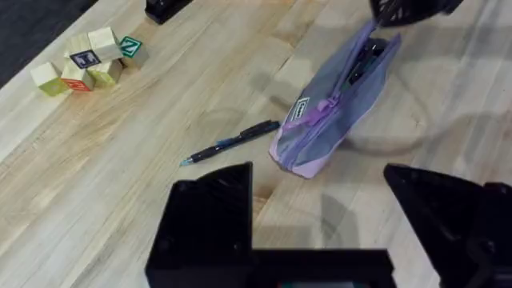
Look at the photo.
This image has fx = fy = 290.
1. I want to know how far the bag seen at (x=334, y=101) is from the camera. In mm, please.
309 mm
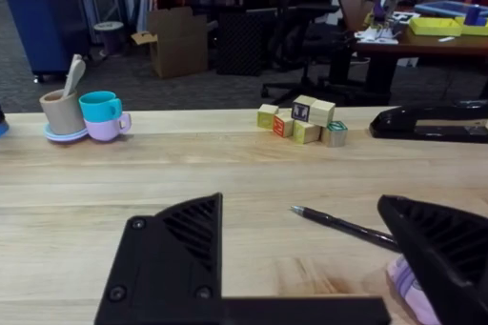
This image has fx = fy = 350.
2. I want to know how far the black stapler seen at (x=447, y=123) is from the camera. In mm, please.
549 mm
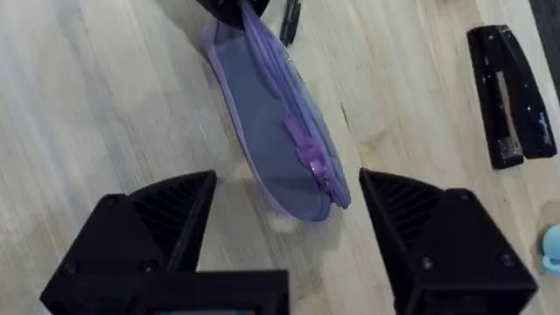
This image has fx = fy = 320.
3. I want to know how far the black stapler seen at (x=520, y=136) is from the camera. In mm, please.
378 mm
